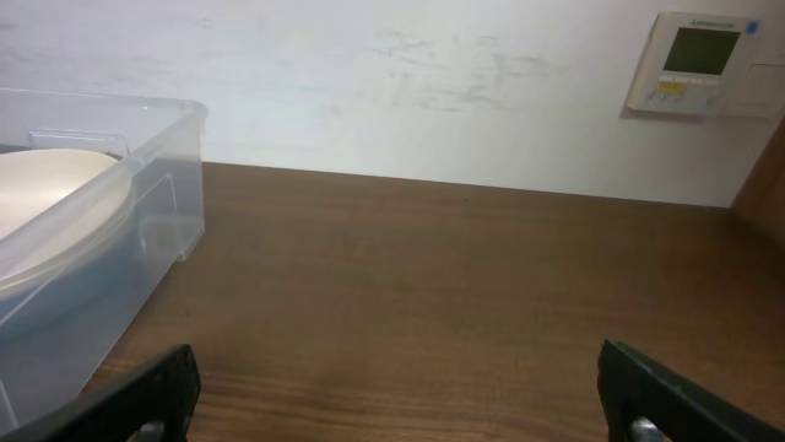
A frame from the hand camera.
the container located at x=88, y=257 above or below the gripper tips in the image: Above.
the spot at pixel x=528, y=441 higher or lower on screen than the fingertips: Lower.
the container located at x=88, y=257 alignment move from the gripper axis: Left: 19.6 cm, then down: 5.7 cm.
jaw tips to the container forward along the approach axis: 14.9 cm.
